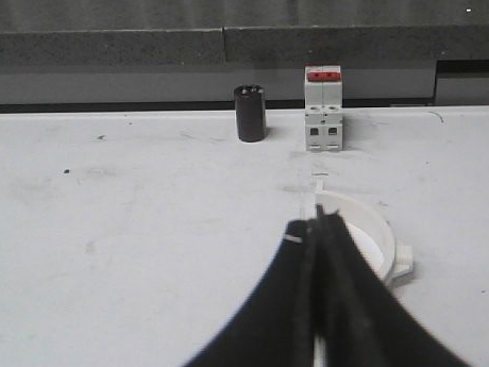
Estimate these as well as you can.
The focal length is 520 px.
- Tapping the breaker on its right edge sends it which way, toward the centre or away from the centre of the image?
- Toward the centre
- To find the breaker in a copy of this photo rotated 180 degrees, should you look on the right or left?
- Left
